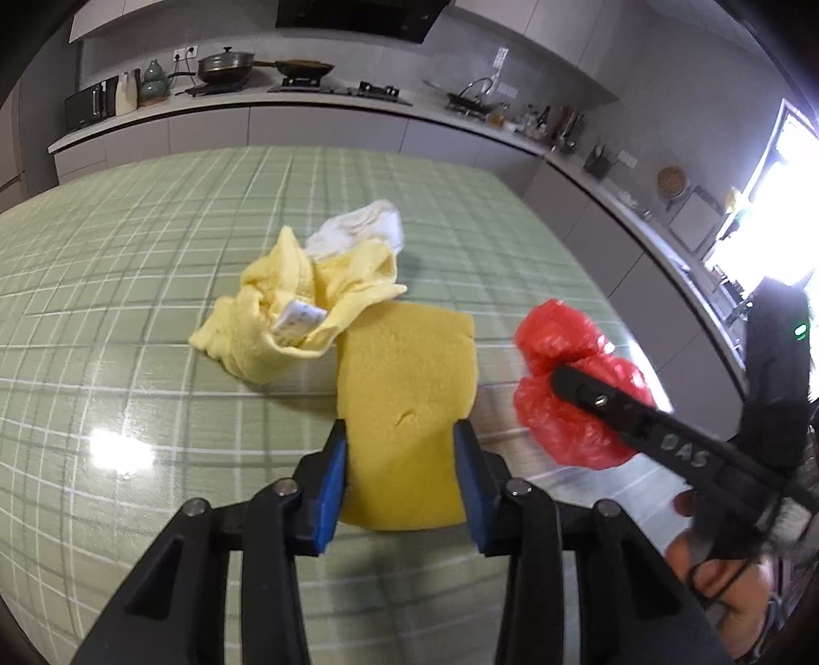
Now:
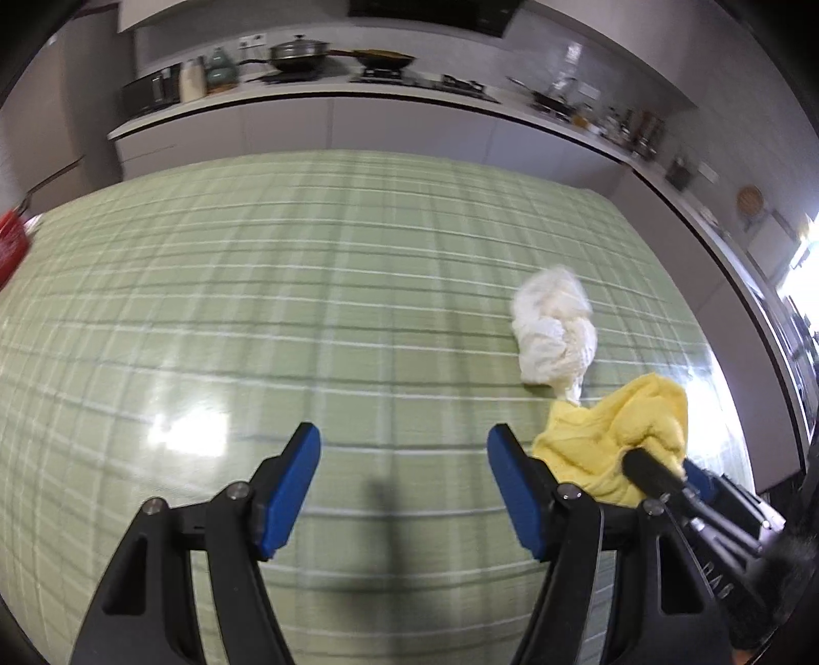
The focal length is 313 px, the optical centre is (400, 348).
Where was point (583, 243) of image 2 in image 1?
[452, 212]
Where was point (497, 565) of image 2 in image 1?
hidden
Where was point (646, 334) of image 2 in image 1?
[516, 286]
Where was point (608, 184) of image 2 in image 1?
[523, 178]
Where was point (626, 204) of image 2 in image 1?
[543, 196]
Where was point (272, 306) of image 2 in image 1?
[142, 281]
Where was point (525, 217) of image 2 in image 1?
[391, 194]
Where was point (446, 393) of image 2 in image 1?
hidden
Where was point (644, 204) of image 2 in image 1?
[560, 194]
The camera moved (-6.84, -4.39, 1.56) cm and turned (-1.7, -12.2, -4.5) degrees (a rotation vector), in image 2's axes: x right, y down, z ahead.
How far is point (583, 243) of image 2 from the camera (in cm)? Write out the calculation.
In image 1: (452, 212)
Lens distortion: too large to triangulate
Estimated depth ≈ 31.2 cm
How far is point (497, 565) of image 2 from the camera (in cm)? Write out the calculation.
In image 1: hidden, so can't triangulate
Estimated depth ≈ 12.9 cm
